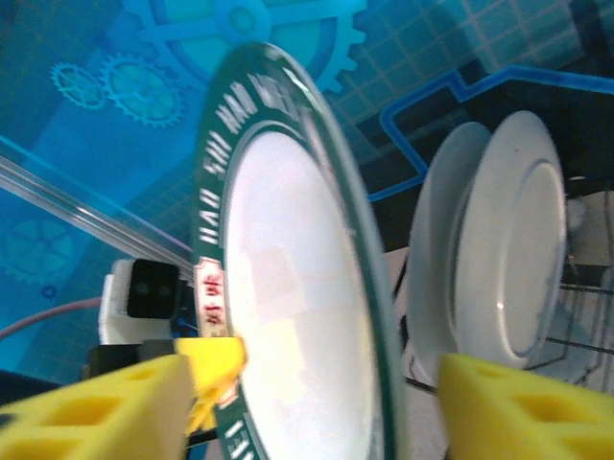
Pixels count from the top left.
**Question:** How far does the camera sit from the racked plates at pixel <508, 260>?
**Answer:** 8.5 inches

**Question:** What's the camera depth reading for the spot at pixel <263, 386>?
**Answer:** 7.8 inches

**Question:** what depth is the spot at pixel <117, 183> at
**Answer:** 29.3 inches

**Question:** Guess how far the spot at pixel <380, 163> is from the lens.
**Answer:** 22.9 inches

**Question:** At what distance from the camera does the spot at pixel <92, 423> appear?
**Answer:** 2.8 inches

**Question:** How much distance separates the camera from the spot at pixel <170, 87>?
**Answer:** 21.1 inches

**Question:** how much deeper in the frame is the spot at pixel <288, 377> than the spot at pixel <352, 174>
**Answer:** 3.7 inches

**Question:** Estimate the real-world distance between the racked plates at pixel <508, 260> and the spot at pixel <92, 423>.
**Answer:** 8.5 inches

